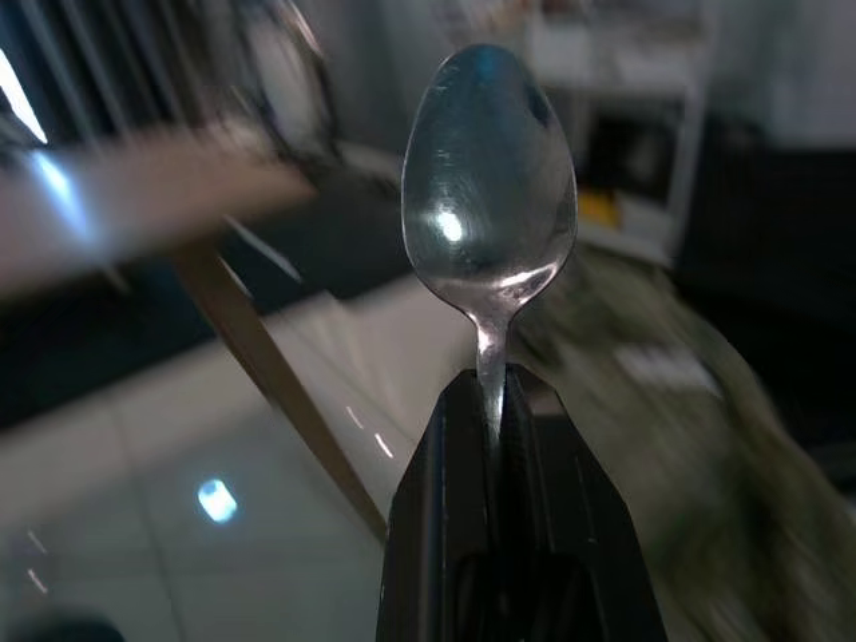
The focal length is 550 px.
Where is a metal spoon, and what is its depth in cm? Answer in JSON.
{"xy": [490, 174], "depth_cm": 12.5}
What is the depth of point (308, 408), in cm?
87.9
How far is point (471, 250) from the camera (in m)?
0.119
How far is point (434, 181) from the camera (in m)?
0.127
